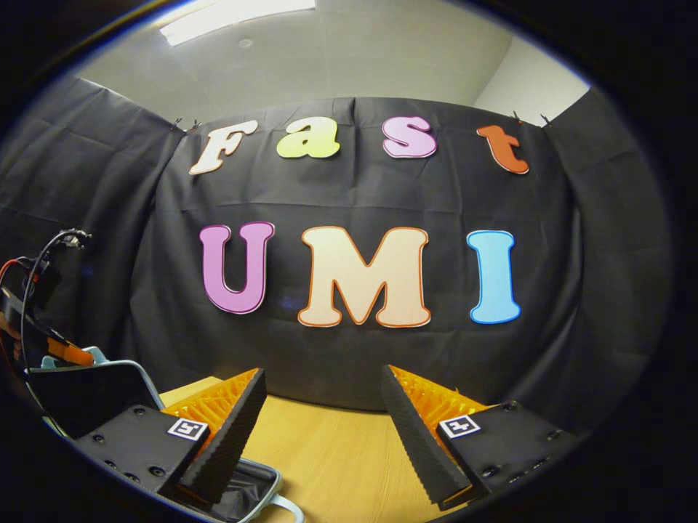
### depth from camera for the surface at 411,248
Seen from the camera, the surface at 411,248 lies at a depth of 0.675 m.

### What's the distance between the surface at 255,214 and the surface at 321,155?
From the surface at 255,214 to the surface at 321,155 it is 0.341 m.

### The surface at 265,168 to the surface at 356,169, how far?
The surface at 265,168 and the surface at 356,169 are 0.338 m apart.

